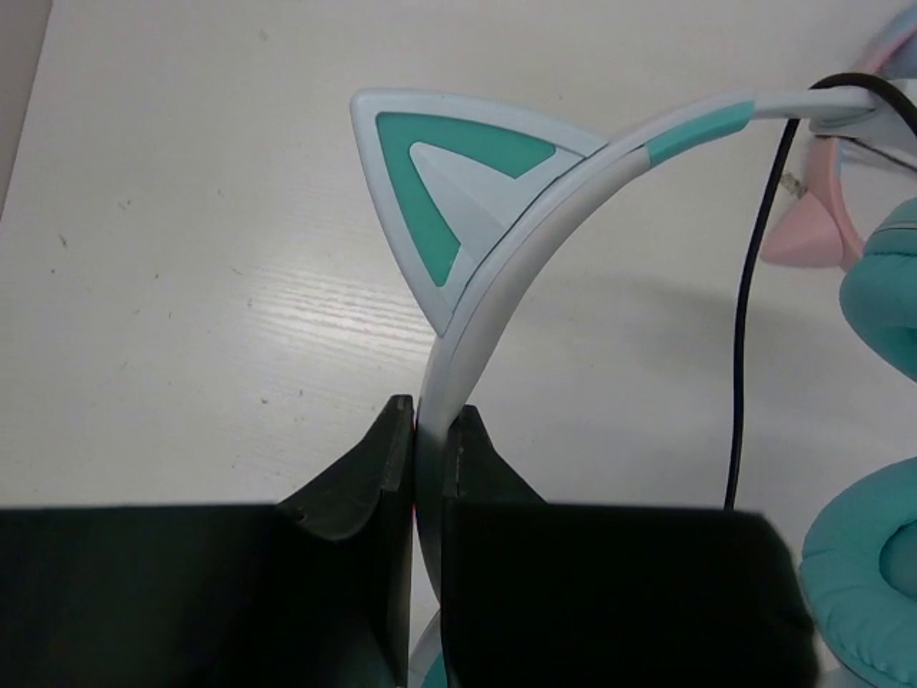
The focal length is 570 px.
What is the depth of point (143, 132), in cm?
39.3
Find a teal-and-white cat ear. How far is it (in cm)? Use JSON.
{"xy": [456, 165], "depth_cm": 11.7}
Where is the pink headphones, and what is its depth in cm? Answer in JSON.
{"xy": [817, 235], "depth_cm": 36.4}
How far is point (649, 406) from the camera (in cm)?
38.3
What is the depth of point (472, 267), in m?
0.12
